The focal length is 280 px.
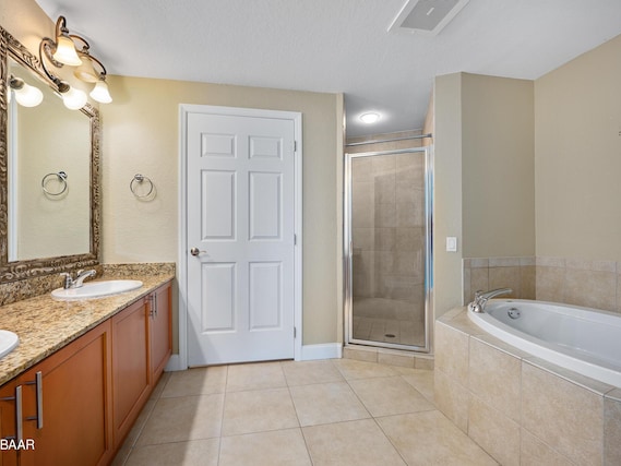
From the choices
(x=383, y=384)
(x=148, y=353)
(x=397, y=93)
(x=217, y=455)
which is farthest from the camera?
(x=397, y=93)

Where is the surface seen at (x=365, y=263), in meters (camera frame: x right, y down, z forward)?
(0.51, 0.29, 2.64)

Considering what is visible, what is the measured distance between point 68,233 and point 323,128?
207 centimetres

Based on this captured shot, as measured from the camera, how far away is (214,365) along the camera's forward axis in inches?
89.1

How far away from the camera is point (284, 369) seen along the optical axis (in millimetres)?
2257

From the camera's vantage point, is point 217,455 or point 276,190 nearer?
point 217,455

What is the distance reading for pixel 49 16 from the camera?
1537 mm

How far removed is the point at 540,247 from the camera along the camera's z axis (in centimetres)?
234

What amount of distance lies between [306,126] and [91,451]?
243 cm

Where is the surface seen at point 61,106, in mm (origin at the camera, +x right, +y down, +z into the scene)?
(-1562, -794, 1640)

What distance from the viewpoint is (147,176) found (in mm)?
2139

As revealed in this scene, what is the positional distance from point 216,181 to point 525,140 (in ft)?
8.32

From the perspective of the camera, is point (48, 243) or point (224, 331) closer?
point (48, 243)

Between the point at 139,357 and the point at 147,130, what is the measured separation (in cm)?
168

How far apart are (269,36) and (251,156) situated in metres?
0.86

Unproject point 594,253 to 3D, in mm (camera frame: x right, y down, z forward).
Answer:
(1938, 141, 2009)

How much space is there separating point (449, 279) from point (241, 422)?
1797 millimetres

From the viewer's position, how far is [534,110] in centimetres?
235

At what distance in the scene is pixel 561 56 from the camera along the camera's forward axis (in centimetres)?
204

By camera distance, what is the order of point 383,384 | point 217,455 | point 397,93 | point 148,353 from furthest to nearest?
point 397,93, point 383,384, point 148,353, point 217,455

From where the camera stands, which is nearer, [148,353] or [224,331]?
[148,353]

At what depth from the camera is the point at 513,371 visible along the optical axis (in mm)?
1344

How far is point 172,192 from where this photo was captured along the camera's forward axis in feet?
7.14
